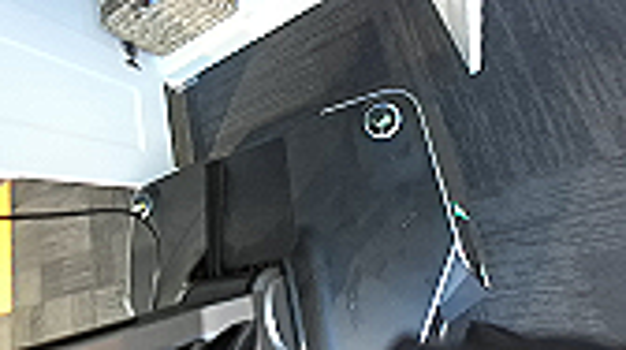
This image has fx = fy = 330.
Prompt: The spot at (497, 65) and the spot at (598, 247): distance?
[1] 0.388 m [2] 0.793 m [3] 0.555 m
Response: 1

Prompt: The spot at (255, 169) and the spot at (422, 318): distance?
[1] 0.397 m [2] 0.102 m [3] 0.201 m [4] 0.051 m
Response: 1

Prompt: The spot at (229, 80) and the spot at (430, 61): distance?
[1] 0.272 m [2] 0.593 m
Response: 2

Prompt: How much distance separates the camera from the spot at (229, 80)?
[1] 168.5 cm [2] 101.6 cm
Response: 2

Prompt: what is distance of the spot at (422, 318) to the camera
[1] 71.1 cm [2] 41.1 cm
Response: 2

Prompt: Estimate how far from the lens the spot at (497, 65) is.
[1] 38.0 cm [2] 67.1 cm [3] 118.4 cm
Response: 2

